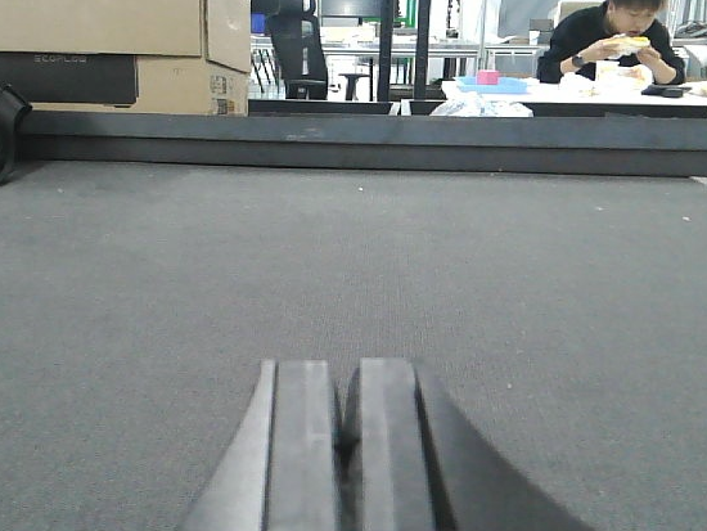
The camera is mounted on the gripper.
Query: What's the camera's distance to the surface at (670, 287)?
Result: 56.3 centimetres
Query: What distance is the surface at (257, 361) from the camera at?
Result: 43.7 centimetres
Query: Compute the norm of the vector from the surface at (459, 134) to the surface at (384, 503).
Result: 87.2 centimetres
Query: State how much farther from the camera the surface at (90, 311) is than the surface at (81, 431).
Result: 14.4 centimetres
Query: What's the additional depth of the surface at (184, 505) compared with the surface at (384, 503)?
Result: 23.2 centimetres
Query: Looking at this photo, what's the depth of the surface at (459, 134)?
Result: 91.1 centimetres
